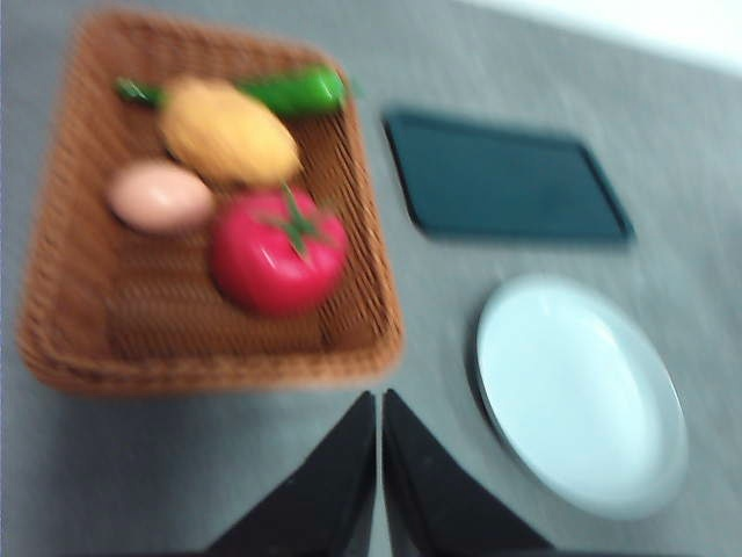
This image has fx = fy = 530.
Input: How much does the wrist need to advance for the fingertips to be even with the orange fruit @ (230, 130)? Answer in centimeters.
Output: approximately 25.4cm
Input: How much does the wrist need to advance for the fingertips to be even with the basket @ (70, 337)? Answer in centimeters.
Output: approximately 13.4cm
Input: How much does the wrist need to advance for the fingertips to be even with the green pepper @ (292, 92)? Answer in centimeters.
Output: approximately 31.6cm
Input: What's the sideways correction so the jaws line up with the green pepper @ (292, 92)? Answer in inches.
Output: 2.6in left
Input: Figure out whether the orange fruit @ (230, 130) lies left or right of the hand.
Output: left
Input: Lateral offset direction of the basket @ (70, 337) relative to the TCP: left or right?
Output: left
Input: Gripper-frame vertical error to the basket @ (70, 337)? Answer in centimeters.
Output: 5.0cm down
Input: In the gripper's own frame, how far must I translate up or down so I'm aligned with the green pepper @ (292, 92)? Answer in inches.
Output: 2.5in up
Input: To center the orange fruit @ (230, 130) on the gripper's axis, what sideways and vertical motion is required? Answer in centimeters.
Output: 9.9cm left, 4.1cm up
